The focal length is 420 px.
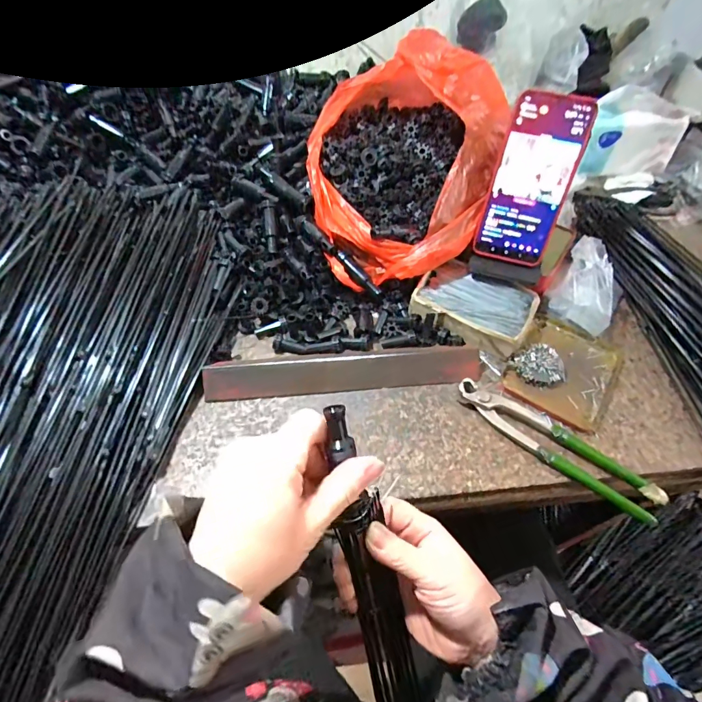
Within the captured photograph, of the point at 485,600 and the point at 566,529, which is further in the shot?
the point at 566,529

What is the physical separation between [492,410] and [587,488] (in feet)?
0.35

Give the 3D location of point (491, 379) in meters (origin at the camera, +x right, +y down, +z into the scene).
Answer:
(0.154, 0.031, 0.455)

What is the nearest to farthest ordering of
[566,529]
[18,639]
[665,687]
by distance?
[665,687] < [18,639] < [566,529]

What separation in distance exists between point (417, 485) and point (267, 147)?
46.8 cm

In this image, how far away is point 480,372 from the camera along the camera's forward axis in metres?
0.45

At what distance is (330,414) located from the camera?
24.7 cm

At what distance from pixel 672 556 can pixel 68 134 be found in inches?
48.19

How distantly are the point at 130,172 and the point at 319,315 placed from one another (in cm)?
36.8

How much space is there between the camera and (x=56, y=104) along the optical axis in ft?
1.89

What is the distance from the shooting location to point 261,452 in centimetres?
22.7

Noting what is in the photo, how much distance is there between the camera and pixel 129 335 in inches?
16.06

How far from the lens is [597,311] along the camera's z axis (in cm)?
45.4

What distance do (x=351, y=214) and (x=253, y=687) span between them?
49.3 centimetres

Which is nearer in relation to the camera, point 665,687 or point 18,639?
point 665,687

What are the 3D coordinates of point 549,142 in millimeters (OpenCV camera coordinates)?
(200, -210, 420)

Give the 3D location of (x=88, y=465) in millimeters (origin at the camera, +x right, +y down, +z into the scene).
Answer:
(-223, 97, 353)

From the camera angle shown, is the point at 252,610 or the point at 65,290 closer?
the point at 252,610

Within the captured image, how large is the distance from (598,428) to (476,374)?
0.13 m

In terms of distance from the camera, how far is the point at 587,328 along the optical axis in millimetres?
472

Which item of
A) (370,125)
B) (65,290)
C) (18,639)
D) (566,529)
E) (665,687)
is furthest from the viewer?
(566,529)

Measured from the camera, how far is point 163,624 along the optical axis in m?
0.19

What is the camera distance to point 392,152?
49.3 cm
